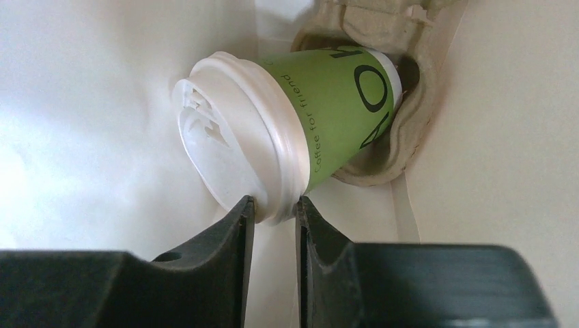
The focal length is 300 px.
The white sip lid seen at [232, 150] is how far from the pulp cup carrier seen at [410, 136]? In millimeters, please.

about 134 millimetres

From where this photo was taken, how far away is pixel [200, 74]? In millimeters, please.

about 149 millimetres

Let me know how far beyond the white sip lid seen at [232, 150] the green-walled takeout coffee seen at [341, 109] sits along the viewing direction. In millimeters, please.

about 23 millimetres

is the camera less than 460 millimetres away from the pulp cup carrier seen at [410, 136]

yes

